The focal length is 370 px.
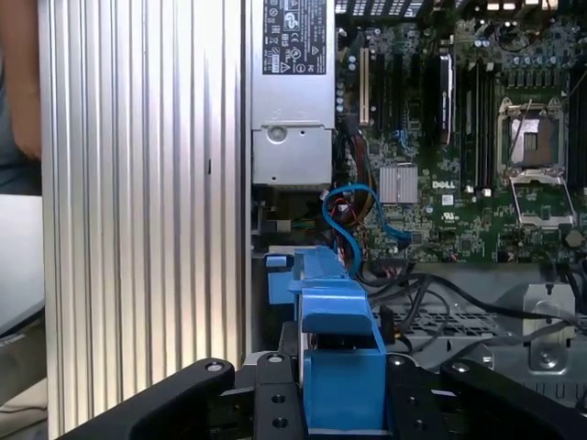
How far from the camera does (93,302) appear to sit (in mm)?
456

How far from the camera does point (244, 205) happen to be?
0.943 feet

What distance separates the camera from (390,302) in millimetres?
438

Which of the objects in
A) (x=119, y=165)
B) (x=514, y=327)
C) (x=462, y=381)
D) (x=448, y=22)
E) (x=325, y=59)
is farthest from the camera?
(x=119, y=165)

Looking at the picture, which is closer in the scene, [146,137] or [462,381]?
[462,381]

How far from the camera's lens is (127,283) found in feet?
1.485

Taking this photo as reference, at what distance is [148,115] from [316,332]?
1.406 ft

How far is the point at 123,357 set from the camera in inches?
17.92

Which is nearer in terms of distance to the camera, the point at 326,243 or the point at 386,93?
the point at 326,243

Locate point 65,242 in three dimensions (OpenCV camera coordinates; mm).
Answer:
(-288, 22, 456)

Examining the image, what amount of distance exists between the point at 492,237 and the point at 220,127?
35.3cm

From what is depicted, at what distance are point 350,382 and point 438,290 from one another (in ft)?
1.239

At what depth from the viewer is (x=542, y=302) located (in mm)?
344

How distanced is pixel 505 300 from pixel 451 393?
31.8 cm

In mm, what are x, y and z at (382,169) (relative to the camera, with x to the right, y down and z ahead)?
(104, -64, 419)

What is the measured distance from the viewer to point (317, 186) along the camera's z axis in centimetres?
30.9

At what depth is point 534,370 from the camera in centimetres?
34.9

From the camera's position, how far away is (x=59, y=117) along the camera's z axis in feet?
1.484

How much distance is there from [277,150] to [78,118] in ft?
1.032

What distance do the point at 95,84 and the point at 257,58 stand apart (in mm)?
280

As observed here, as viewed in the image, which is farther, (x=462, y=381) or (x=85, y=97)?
(x=85, y=97)

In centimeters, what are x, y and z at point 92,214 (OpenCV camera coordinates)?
(-25.1, -1.2, 45.2)

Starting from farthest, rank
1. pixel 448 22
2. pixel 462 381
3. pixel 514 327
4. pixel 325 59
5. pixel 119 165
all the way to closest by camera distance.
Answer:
pixel 119 165
pixel 448 22
pixel 514 327
pixel 325 59
pixel 462 381
